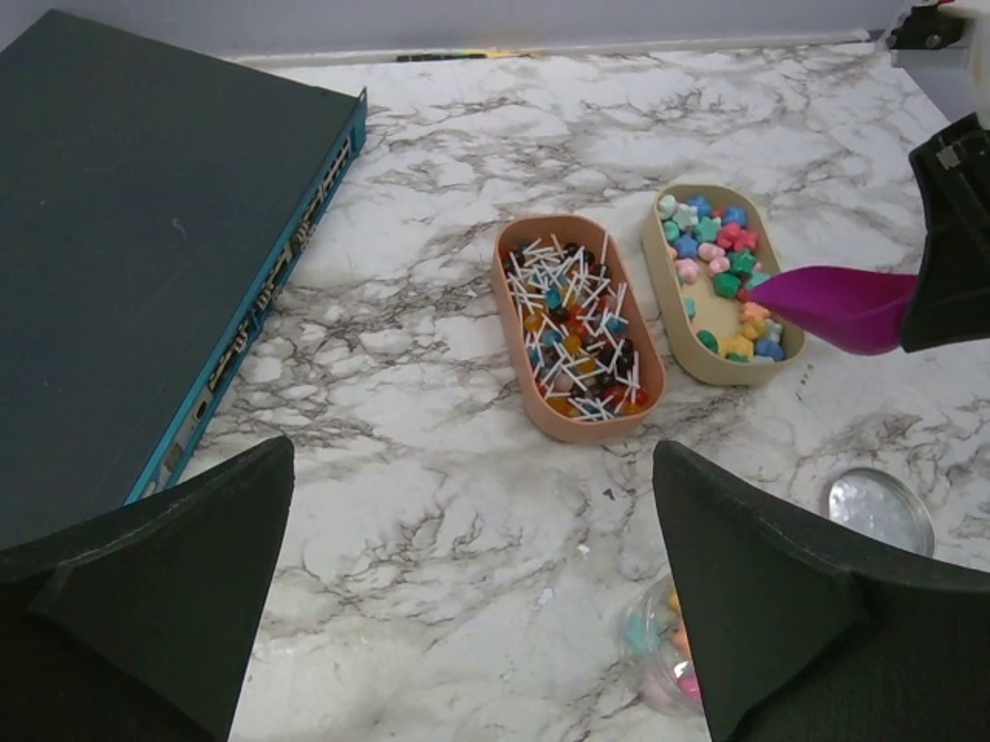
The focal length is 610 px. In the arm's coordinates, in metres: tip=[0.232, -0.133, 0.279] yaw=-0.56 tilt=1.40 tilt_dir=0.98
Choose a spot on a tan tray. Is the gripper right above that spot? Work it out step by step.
Tan tray: pixel (716, 313)
Going straight down, the gripper lands at: (430, 622)
Gap right in the image ≈ 0.234 m
Gap up in the image ≈ 0.254 m
Image right, in the arm's axes = (cos(yaw), sin(yaw)) = (cos(-0.56), sin(-0.56)) = (0.847, -0.531)
Image up, in the arm's axes = (-sin(yaw), cos(yaw)) = (0.531, 0.847)
Move = gap right * image right + gap up * image up = 0.234 * (0.847, -0.531) + 0.254 * (0.531, 0.847) = (0.333, 0.091) m
Target = tip + move = (0.232, -0.133) + (0.333, 0.091) = (0.565, -0.042) m
Length of the move = sqrt(0.333^2 + 0.091^2) = 0.345 m
Lined up (within 0.02 m)? 0.345 >= 0.02, so no
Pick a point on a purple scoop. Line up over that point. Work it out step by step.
Purple scoop: pixel (854, 308)
Going straight down, the gripper lands at: (430, 622)
Gap right in the image ≈ 0.251 m
Gap up in the image ≈ 0.169 m
Image right, in the arm's axes = (cos(yaw), sin(yaw)) = (cos(-0.56), sin(-0.56)) = (0.847, -0.531)
Image up, in the arm's axes = (-sin(yaw), cos(yaw)) = (0.531, 0.847)
Move = gap right * image right + gap up * image up = 0.251 * (0.847, -0.531) + 0.169 * (0.531, 0.847) = (0.302, 0.010) m
Target = tip + move = (0.232, -0.133) + (0.302, 0.010) = (0.534, -0.123) m
Length of the move = sqrt(0.302^2 + 0.010^2) = 0.302 m
Lined up before the move (within 0.02 m)? 0.302 >= 0.02, so no
